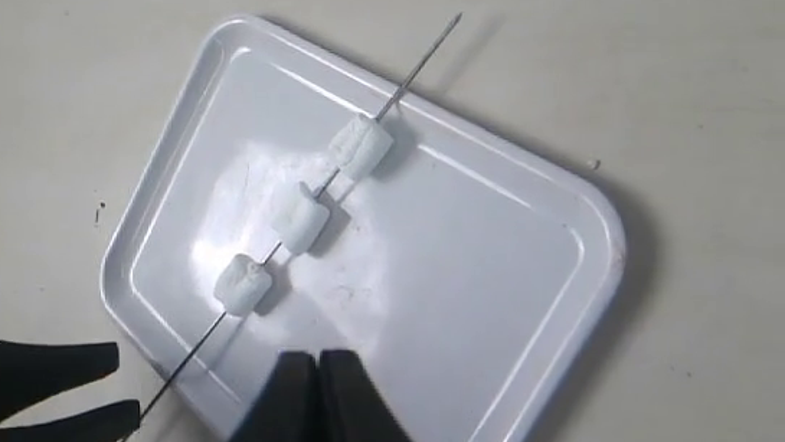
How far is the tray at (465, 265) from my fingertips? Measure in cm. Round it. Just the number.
19

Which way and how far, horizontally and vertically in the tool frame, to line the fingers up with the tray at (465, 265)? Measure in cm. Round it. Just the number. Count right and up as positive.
[6, -5]

